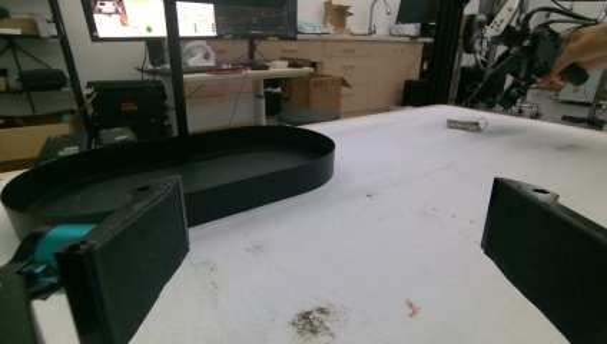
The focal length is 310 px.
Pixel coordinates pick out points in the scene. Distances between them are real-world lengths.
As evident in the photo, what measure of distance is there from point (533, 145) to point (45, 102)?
10.039ft

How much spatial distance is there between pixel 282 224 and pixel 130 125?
100.13 inches

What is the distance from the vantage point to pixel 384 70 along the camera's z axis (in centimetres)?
327.4

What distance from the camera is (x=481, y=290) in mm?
185

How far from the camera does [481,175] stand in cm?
34.5

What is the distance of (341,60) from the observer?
2.964 meters

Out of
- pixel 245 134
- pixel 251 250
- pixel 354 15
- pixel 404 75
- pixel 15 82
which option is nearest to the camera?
pixel 251 250

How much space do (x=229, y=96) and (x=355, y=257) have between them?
200.0 centimetres

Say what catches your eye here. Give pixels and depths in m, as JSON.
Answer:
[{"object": "keys", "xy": [464, 125], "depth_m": 0.530}]

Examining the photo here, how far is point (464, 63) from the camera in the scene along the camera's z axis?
3819 mm

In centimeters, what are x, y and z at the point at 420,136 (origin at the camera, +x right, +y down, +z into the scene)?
(18.3, -5.5, 48.7)

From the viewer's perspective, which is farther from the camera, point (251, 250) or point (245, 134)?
point (245, 134)

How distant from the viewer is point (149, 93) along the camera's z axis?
2316 mm

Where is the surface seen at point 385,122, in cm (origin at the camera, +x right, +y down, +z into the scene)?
(15.0, -9.0, 56.8)

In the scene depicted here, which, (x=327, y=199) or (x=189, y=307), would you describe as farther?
(x=327, y=199)

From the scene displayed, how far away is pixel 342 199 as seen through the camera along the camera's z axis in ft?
0.951

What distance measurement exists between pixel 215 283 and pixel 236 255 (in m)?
0.028

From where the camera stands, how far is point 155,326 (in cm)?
16.0
